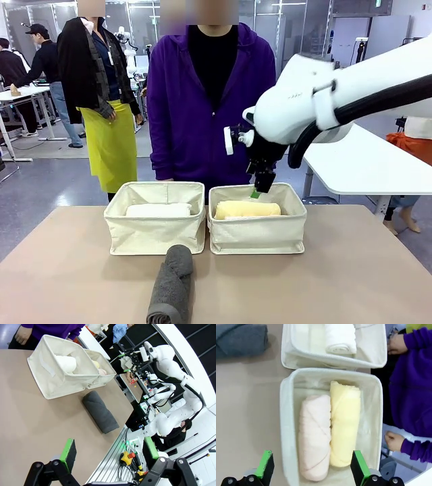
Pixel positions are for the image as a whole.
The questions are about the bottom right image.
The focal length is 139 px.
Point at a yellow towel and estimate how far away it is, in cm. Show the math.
Location: (344, 422)
Edges: (331, 424), (358, 424)
Size in pixels = 358 − 331 = 27 px
Actual size ≈ 6.9 cm
Distance from the camera = focal length × actual size ÷ size in pixels = 139 × 6.9 ÷ 27 = 35.5 cm
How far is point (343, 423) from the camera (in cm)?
32.7
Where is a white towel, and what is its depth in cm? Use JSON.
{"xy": [340, 338], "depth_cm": 29.4}
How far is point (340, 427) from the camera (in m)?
0.333
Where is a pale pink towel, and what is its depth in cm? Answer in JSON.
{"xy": [314, 436], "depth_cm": 32.0}
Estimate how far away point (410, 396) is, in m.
0.423
